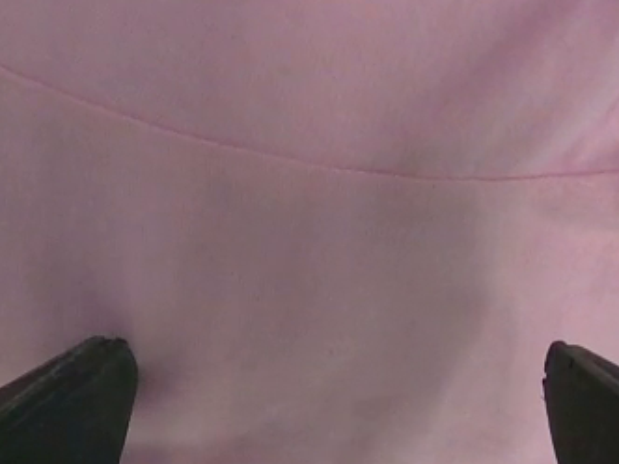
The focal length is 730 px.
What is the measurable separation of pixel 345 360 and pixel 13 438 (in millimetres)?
79

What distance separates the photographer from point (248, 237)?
0.153 m

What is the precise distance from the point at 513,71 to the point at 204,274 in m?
0.079

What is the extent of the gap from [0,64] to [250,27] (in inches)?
1.82

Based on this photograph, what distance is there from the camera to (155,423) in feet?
0.510

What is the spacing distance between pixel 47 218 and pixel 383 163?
2.68 inches

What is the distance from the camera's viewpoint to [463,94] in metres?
0.157

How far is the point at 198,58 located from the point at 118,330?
0.056m

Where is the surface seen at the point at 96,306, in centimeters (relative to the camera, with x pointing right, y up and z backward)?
(-4.3, -1.5, -14.9)

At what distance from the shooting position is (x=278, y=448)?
0.162 m

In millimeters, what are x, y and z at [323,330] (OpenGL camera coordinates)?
(3, -22, -160)

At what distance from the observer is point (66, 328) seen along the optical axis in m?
0.148

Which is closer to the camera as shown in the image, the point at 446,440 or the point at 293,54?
the point at 293,54

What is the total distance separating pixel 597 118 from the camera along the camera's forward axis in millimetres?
165

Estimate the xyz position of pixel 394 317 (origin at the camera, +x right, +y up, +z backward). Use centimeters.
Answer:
(1.9, -1.9, -16.3)

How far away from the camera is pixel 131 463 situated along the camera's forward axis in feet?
0.513

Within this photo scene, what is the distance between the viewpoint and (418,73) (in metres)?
0.154

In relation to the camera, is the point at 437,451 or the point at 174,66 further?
the point at 437,451

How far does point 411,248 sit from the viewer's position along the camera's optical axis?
0.161m

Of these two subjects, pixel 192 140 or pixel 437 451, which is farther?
pixel 437 451

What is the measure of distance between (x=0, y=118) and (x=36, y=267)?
29 millimetres
